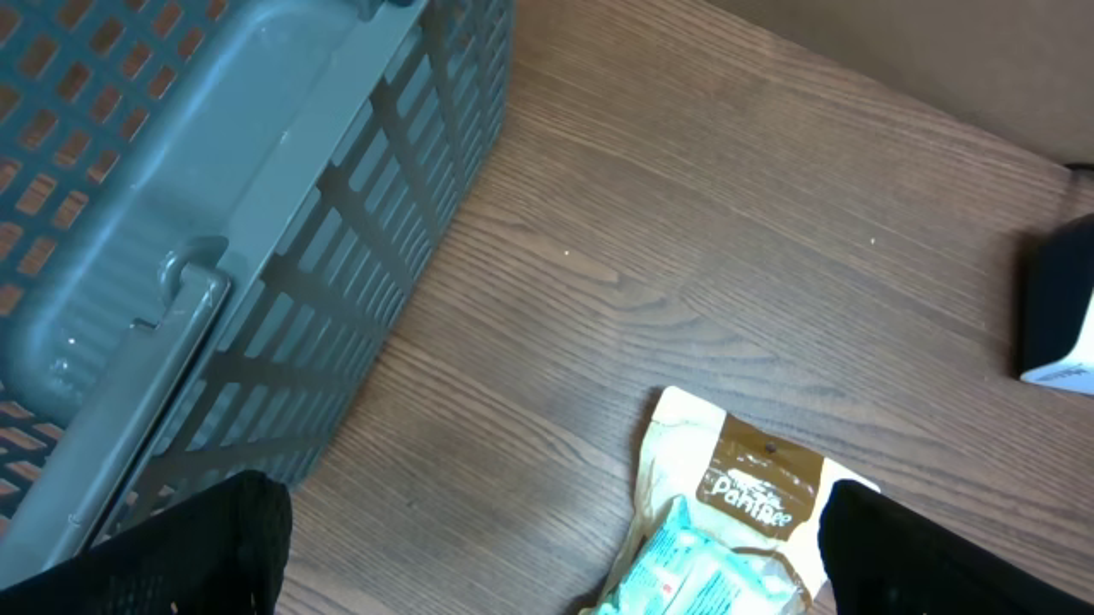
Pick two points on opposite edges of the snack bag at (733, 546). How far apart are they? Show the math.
Physical span ≈ 12.9 cm
Opposite edges: (634, 500), (821, 587)
Apparent span = √((821 − 634)² + (587 − 500)²) = 206 px
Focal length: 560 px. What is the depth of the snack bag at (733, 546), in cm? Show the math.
Depth = focal length × physical span / apparent span = 560 × 12.9 / 206 = 35.1 cm
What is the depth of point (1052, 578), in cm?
38.2
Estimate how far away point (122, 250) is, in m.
0.399
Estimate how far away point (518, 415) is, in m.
0.401
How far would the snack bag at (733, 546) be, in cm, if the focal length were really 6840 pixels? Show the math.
Depth = focal length × physical span / apparent span = 6840 × 12.9 / 206 = 428.3 cm
